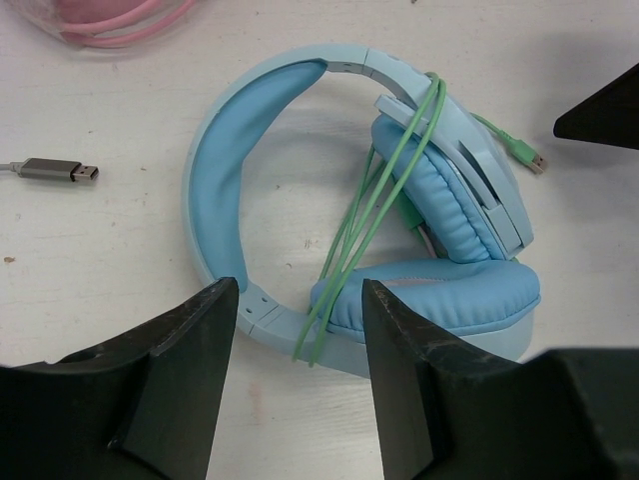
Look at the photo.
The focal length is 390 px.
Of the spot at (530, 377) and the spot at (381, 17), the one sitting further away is the spot at (381, 17).
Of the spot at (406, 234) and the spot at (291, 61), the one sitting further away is the spot at (406, 234).
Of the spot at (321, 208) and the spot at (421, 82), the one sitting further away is the spot at (321, 208).
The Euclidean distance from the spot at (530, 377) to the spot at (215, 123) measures 21.0 centimeters.
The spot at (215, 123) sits 21.7 centimeters from the camera.
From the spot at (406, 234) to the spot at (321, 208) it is 6.3 centimeters.
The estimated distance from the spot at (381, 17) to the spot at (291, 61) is 14.2 centimeters.
